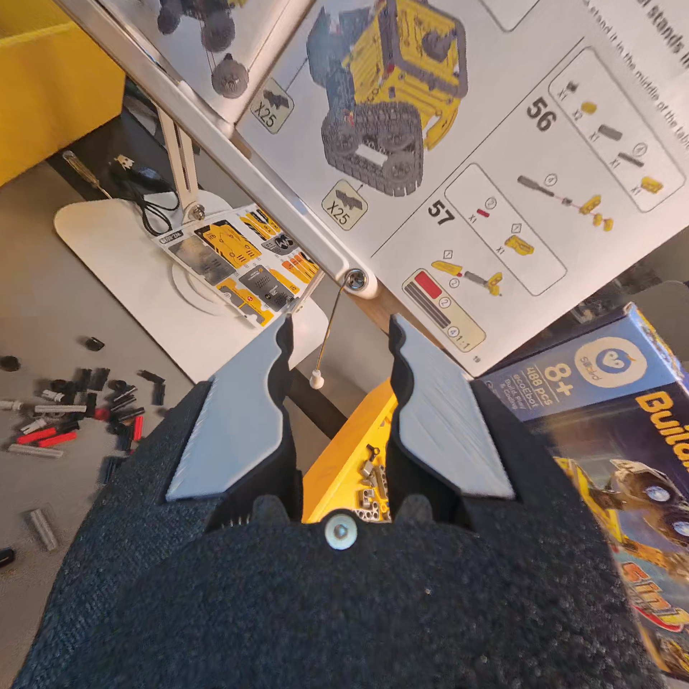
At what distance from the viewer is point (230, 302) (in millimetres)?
277

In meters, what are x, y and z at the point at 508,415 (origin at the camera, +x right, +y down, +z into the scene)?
(0.046, 0.020, 0.080)

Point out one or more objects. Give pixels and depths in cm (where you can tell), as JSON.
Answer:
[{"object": "yellow tray", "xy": [346, 458], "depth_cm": 18.1}, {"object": "blue toy box", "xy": [596, 410], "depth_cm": 26.3}, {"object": "thin wire page holder", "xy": [328, 335]}, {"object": "sticker sheet", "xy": [238, 257], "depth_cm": 30.9}]

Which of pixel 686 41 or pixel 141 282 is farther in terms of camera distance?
pixel 141 282

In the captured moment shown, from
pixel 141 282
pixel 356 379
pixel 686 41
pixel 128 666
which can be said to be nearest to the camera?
pixel 128 666

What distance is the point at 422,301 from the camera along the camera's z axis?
0.158 meters

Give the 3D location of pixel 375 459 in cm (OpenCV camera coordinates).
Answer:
(3.1, 11.8, 29.5)

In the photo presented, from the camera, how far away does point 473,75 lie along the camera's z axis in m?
0.124

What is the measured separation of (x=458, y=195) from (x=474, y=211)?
0.011 metres

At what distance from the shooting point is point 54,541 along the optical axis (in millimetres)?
160

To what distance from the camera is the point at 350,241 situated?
0.152m

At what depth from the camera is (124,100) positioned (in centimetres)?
33.4

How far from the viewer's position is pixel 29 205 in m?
0.230

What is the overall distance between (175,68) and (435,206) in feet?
0.436

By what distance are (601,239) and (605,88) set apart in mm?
61

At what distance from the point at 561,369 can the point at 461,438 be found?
0.271 metres

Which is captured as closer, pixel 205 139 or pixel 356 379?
pixel 205 139

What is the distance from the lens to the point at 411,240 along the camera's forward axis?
0.488ft
